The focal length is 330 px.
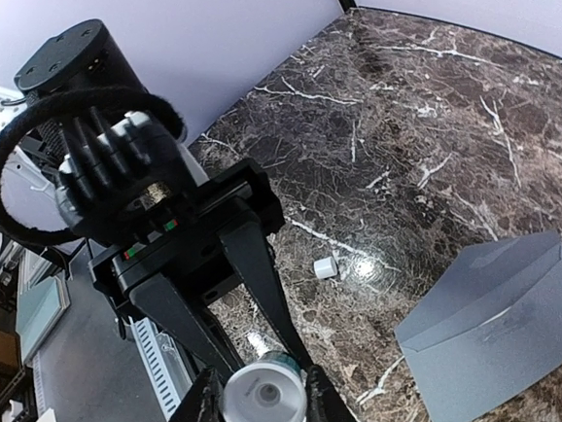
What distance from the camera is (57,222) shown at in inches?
26.73

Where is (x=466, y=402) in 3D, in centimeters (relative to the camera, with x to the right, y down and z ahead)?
(18.4, 18.5, 25.5)

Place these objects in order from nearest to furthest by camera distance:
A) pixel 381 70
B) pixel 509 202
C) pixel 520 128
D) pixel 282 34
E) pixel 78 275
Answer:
pixel 509 202 → pixel 520 128 → pixel 381 70 → pixel 78 275 → pixel 282 34

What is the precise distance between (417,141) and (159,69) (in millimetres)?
530

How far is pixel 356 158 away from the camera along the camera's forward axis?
48.5 centimetres

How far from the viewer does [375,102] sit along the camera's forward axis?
1.726 ft

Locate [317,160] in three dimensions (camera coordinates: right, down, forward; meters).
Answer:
(0.058, -0.078, 0.519)

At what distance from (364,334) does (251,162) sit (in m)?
0.27

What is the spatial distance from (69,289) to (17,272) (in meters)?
0.55

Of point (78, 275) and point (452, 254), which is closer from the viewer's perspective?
point (452, 254)

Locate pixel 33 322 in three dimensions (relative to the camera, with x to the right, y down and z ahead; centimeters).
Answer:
(-62.4, 28.6, 65.1)

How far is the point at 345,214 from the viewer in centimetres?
44.2

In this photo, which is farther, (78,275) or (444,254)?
(78,275)

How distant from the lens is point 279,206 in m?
0.18

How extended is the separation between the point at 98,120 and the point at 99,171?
0.01 meters

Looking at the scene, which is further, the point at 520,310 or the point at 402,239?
the point at 402,239

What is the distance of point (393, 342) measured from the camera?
12.93 inches

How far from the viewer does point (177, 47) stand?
2.067ft

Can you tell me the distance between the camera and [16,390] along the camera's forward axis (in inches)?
21.77

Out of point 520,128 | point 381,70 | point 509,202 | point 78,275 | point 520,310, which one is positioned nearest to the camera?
point 520,310

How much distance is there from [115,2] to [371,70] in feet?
1.70

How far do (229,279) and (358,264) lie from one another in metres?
0.25

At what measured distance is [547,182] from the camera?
322 millimetres
